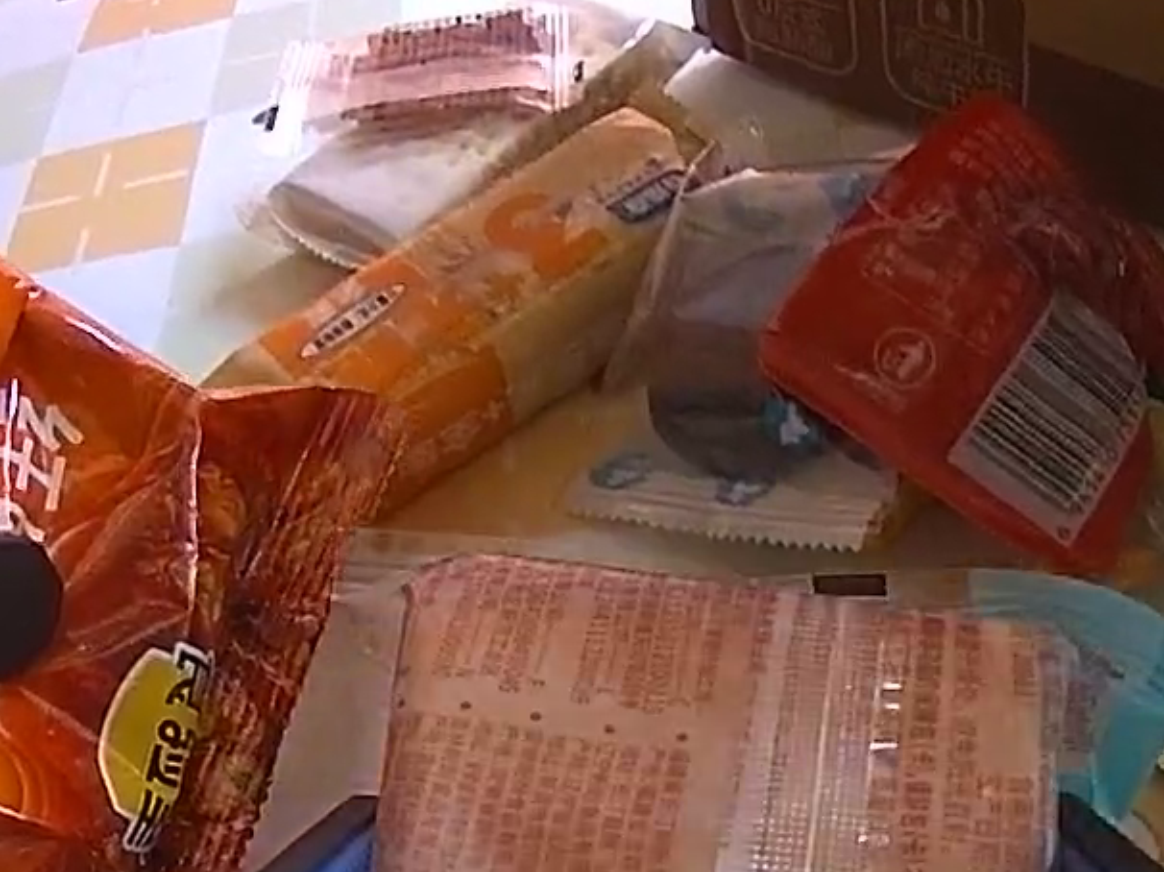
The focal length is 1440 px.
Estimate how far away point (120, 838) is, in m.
0.19
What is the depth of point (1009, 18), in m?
0.28
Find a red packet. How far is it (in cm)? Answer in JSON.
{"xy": [986, 325], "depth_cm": 23.1}
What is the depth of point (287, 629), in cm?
21.4
